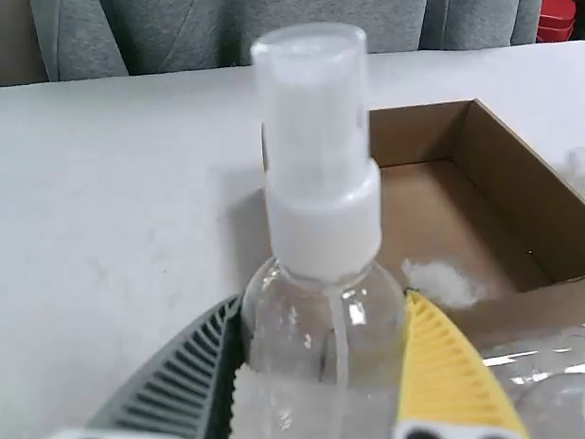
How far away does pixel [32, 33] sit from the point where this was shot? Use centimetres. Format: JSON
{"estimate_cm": 45.5}
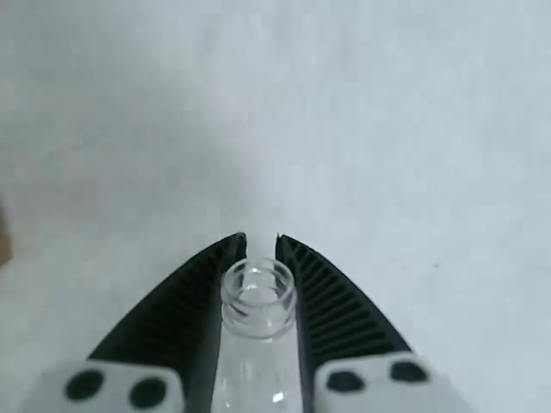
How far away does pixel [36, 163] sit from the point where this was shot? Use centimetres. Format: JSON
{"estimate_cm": 14.1}
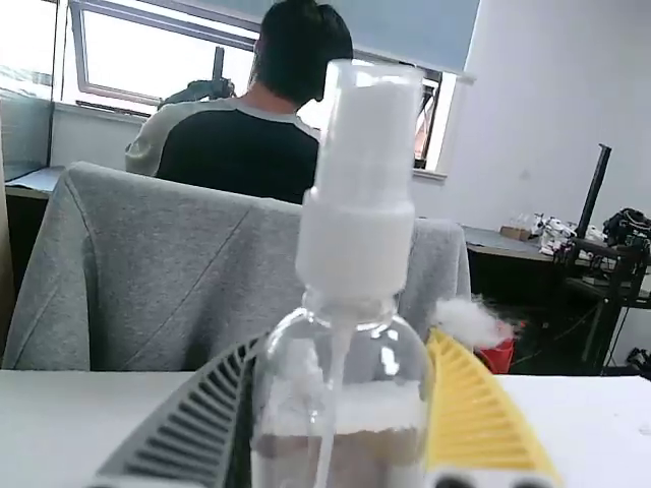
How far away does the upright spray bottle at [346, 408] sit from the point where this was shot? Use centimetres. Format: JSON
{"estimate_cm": 9.2}
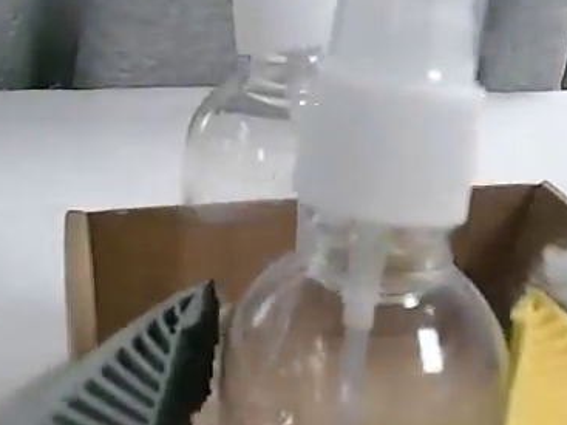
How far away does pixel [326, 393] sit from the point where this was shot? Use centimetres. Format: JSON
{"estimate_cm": 9.8}
